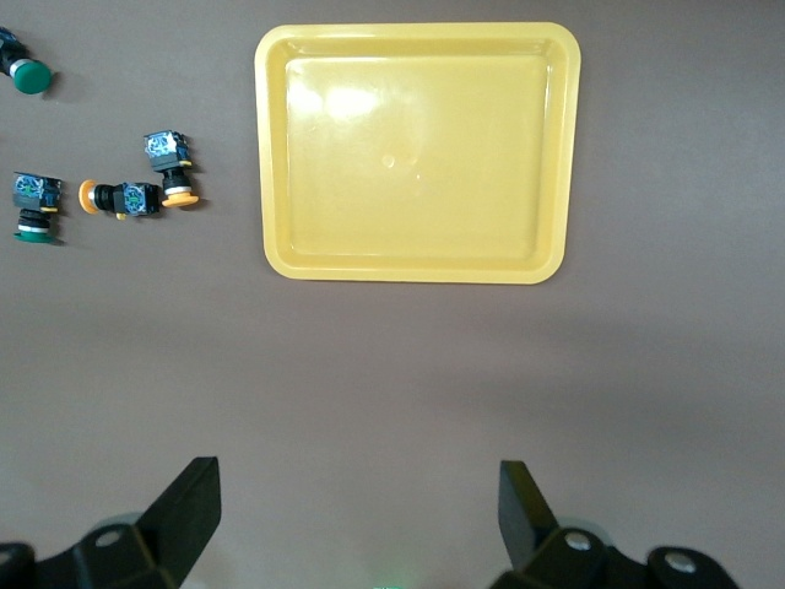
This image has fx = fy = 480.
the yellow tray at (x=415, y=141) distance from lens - 527 mm.
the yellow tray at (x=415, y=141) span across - 333 mm.
